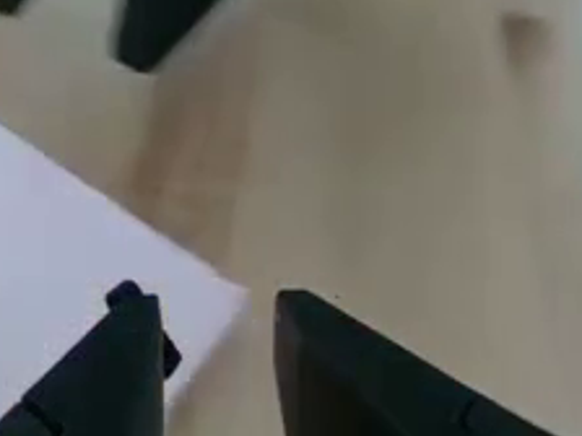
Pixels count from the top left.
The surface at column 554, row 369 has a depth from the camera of 7.2 inches.
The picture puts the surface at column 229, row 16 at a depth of 8.6 inches.
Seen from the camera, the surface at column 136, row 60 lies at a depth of 6.8 inches.
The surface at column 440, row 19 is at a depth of 9.7 inches.
